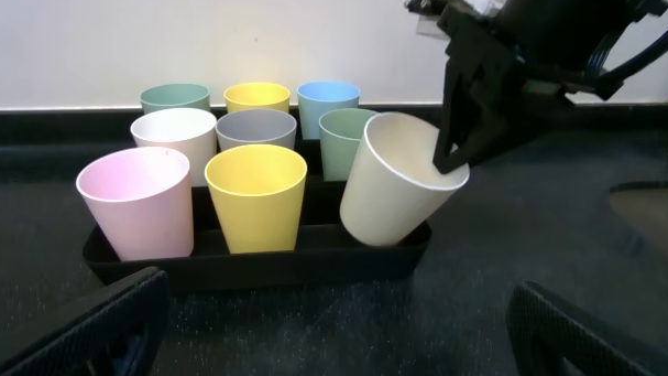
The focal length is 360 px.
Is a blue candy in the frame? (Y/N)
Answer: N
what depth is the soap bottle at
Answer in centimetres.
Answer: There isn't a soap bottle in this view.
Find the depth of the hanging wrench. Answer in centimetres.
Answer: I can't tell, because I don't see any hanging wrench.
